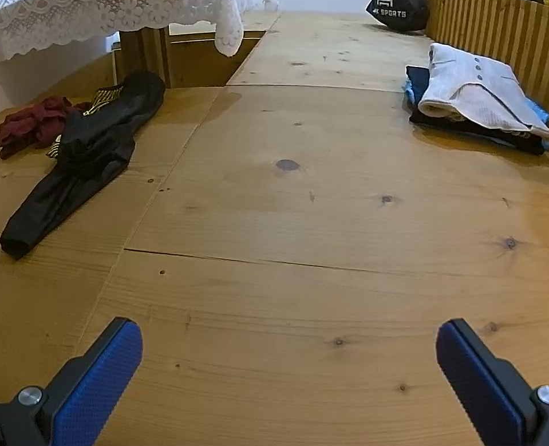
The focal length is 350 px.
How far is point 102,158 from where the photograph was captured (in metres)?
0.436

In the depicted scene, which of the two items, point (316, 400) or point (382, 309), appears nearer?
point (316, 400)

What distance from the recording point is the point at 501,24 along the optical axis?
67.2 centimetres

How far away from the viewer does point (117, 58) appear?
125.9cm

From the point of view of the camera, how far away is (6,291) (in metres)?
0.289

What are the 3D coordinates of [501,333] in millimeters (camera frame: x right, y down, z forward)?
(193, 96, 247)

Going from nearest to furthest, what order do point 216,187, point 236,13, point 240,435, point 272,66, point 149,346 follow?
point 240,435 < point 149,346 < point 216,187 < point 236,13 < point 272,66

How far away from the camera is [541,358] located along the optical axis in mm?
221

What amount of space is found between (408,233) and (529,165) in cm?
31.0

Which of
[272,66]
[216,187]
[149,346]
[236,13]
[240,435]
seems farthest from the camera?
[272,66]

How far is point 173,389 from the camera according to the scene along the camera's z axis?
228 mm

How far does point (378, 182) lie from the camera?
0.416m

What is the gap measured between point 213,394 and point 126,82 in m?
0.593

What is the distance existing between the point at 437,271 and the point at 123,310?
286mm

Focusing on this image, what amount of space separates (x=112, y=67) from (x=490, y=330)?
1.529 meters

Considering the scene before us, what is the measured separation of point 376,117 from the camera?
1.850 ft

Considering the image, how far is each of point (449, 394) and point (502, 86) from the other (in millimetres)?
581

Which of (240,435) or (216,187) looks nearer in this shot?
(240,435)

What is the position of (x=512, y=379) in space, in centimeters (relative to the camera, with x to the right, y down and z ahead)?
(5.9, 3.9, 6.7)

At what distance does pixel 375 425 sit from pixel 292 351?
0.084 m

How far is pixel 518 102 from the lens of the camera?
0.508m

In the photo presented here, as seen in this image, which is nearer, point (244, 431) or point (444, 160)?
point (244, 431)

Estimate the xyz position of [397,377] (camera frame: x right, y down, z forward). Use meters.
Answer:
(0.088, 0.113, 0.230)
